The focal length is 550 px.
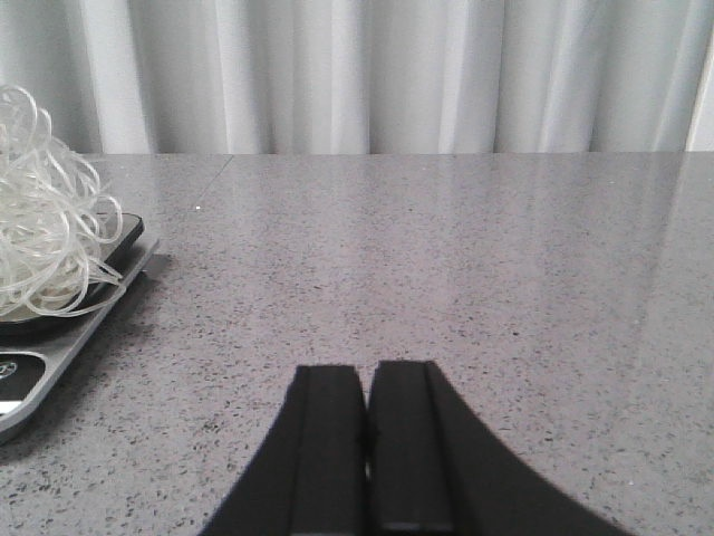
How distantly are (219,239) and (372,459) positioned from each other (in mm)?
375

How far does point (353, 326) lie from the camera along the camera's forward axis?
1.043ft

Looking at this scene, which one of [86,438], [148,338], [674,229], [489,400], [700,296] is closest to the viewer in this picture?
[86,438]

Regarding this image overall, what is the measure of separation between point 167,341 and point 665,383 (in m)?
0.257

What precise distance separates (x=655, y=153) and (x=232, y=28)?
1.718 feet

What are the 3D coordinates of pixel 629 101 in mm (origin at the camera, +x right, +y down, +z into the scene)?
(340, -189, 682)

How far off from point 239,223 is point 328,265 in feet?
0.376

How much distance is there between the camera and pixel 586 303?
0.342m

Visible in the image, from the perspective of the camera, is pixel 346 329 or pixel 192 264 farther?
pixel 192 264

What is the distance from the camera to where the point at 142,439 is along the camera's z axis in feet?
0.775

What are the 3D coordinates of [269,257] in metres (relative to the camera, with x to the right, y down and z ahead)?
(-0.062, 0.002, 0.407)

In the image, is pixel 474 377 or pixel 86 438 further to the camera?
pixel 474 377

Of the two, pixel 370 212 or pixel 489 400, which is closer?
pixel 489 400

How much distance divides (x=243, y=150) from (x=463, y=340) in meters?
0.472

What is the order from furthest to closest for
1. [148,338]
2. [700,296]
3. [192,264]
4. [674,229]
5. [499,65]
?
[499,65] > [674,229] > [192,264] > [700,296] > [148,338]

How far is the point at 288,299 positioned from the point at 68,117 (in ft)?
1.682

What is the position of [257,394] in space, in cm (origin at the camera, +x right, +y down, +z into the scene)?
(-4.6, 6.7, 26.3)

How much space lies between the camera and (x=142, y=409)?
254 millimetres

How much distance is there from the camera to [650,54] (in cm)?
65.5

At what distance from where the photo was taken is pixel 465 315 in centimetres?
32.9

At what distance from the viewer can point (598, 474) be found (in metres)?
0.218

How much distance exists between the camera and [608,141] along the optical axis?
705mm

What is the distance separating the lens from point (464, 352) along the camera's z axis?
294mm
